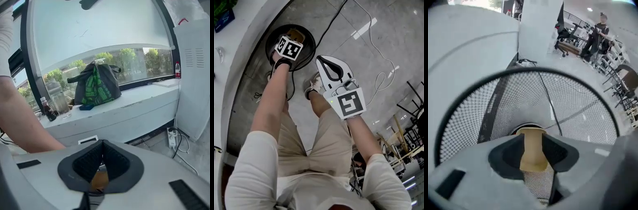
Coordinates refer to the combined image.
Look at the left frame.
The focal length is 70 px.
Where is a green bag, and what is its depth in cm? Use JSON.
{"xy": [94, 85], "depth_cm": 44.3}
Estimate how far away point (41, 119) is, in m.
0.486
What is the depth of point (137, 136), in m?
0.480
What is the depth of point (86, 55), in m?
0.556
